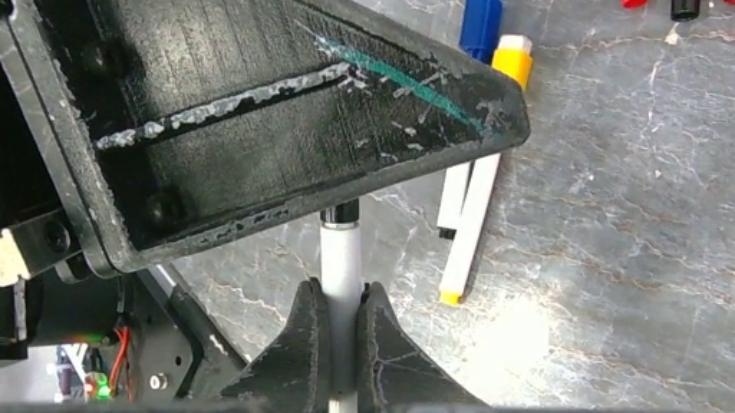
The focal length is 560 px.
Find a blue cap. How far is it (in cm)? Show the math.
Location: (480, 27)
Endpoints: (463, 25), (498, 30)
Size in pixels = sqrt((498 - 463)**2 + (30 - 25)**2) = 35 px
Real size ~ 1.5 cm
Depth = focal length * real size / size in pixels = 560 * 1.5 / 35 = 24.0 cm
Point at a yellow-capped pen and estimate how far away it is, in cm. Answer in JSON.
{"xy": [513, 59], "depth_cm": 22.3}
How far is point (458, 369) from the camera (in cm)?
24.1
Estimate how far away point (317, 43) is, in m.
0.103
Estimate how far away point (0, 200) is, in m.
0.096
